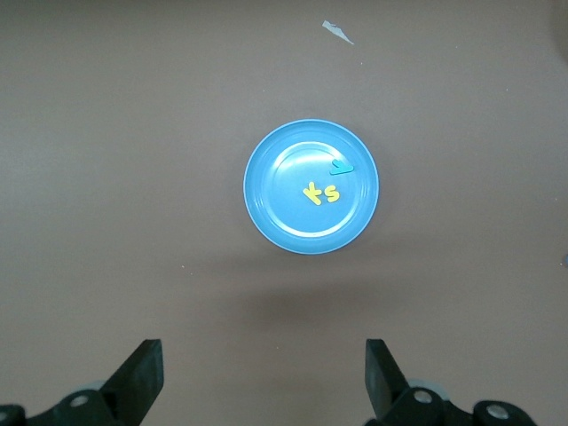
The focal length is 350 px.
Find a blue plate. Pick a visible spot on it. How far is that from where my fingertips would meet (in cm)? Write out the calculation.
Where the fingertips would meet: pixel (265, 346), depth ≈ 16.4 cm
Blue plate: pixel (311, 185), depth ≈ 52.1 cm
Forward = object depth - fingertip depth = 52.1 - 16.4 = 35.7 cm
Right of the fingertips ≈ 4.7 cm
Down from the fingertips ≈ -10.9 cm
Distance = √(forward² + right² + down²) = √(35.7² + 4.7² + (-10.9)²) = 37.6 cm
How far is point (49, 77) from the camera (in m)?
0.53
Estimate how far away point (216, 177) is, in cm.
53.4
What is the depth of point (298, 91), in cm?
51.4
